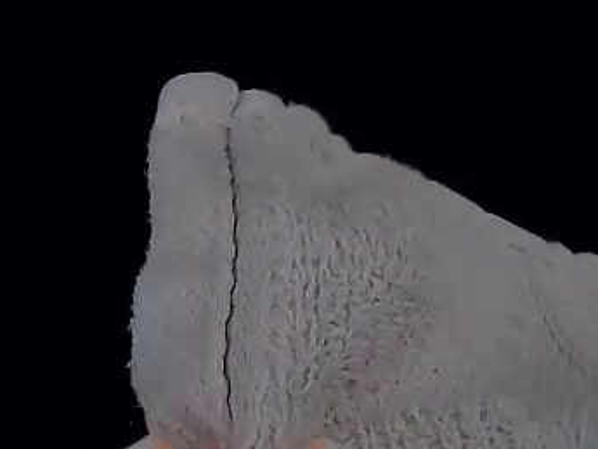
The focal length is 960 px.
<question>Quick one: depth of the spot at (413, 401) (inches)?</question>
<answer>Approx. 6 in</answer>
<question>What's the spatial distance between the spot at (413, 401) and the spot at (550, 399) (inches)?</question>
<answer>Approx. 1 in</answer>
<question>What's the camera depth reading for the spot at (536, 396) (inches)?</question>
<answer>Approx. 6 in</answer>
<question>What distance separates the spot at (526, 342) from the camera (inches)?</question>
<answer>Approx. 6 in</answer>
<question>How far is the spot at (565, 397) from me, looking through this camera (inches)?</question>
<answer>Approx. 6 in</answer>
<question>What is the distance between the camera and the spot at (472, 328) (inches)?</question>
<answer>Approx. 6 in</answer>
